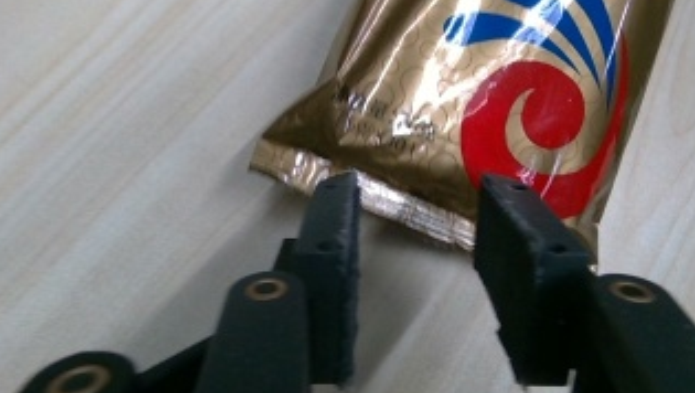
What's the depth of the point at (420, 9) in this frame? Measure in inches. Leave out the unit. 3.9
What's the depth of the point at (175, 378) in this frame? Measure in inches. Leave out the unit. 2.6
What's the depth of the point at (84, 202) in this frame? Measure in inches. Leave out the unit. 4.9
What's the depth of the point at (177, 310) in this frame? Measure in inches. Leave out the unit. 4.7
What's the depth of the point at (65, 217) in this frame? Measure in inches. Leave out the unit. 4.9
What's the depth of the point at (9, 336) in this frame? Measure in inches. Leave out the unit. 4.5
